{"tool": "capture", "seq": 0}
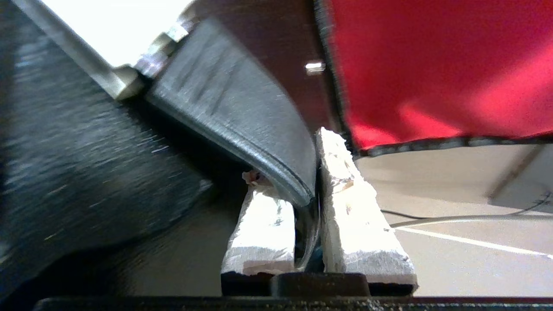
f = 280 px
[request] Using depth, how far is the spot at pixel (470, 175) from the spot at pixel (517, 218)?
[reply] 11.1 centimetres
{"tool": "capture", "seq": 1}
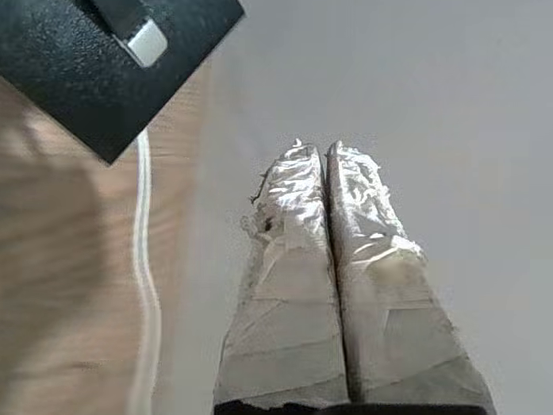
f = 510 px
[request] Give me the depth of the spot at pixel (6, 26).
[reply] 28.8 centimetres
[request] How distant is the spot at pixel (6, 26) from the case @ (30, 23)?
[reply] 1.3 centimetres
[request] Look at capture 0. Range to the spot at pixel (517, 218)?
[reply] 38.2 centimetres
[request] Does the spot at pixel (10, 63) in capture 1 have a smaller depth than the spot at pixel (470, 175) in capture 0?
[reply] Yes
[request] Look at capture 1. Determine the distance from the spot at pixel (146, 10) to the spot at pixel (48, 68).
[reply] 7.6 centimetres
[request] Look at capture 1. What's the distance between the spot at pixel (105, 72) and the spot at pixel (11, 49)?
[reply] 6.0 centimetres
